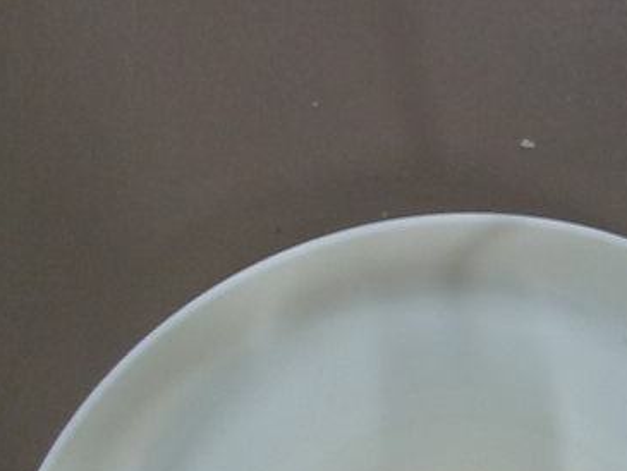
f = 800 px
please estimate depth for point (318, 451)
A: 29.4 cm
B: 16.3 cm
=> B
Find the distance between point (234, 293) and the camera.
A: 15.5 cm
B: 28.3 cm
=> A
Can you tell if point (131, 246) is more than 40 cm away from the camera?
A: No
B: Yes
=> A
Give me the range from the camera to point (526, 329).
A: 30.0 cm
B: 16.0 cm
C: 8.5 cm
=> B
